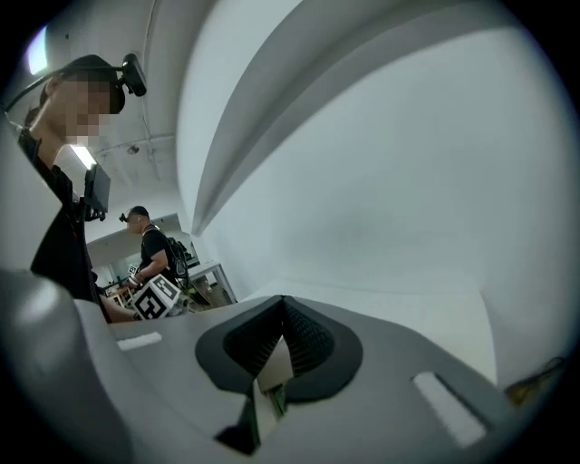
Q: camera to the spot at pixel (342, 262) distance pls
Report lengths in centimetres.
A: 42.1 centimetres.
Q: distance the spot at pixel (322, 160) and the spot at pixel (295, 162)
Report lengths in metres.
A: 0.104 metres.
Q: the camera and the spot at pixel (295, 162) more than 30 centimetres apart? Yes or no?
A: Yes.
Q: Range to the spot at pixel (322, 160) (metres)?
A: 0.370 metres.
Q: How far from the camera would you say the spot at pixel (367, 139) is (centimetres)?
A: 26.3 centimetres.
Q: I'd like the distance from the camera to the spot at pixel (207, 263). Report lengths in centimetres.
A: 227.2 centimetres.
